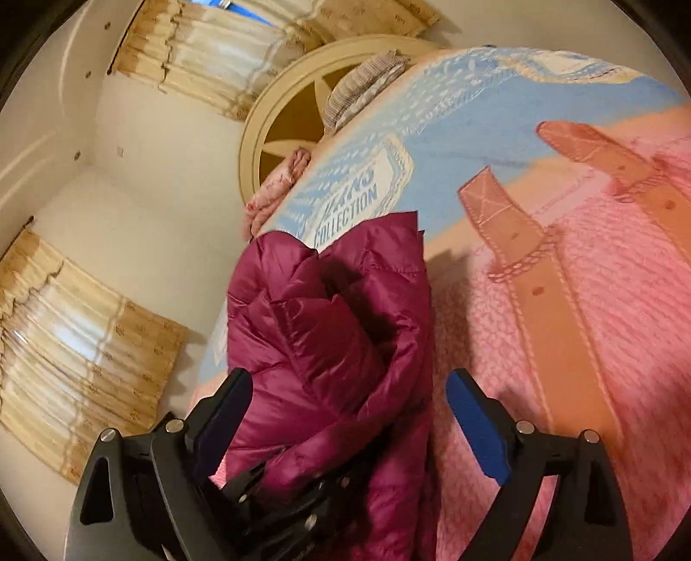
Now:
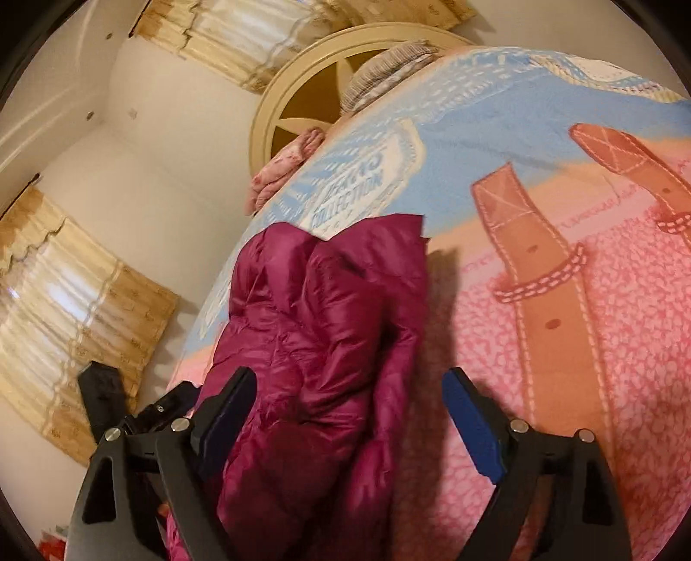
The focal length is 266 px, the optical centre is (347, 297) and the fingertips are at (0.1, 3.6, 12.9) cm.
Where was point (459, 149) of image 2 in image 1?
[443, 157]
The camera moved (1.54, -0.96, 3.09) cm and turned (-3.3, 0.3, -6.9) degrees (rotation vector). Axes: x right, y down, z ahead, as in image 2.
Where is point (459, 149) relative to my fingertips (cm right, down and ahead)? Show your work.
In image 1: (443, 157)
Lens distortion: too large to triangulate
Depth by eye: about 23.2 cm
Right of the camera: about 11.9 cm
Down from the camera: about -15.8 cm
From the fingertips = (right, down, depth) - fingertips = (11.9, -15.8, 23.2) - (0.1, 3.6, 12.9) = (11.8, -19.4, 10.3) cm
Between the fingers? no
